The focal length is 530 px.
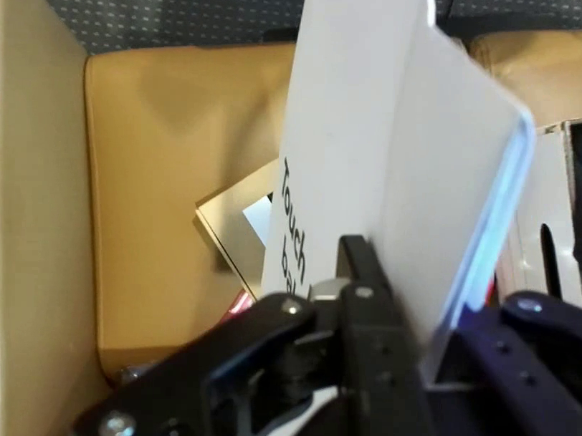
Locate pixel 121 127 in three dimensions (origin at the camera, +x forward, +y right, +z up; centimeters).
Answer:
(76.1, -24.6, 13.2)

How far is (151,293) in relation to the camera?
741 mm

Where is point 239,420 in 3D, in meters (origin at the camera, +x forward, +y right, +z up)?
(0.106, -0.010, -0.041)

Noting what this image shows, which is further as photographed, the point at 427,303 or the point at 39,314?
the point at 39,314

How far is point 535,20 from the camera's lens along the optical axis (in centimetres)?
125.1

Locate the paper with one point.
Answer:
(351, 107)

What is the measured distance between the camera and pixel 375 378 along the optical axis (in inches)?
3.54

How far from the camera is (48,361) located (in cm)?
56.2

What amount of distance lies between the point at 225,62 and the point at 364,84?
65.5 centimetres

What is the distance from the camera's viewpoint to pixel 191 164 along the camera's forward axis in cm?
75.5

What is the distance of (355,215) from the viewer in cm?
16.3

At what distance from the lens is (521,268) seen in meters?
0.652

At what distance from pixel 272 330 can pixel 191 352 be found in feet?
0.059

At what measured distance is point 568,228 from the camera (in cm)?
51.6

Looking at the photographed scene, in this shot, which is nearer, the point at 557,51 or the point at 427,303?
the point at 427,303

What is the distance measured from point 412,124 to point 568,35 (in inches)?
32.11

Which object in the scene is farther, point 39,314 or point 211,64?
point 211,64

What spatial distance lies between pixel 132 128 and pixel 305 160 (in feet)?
2.003
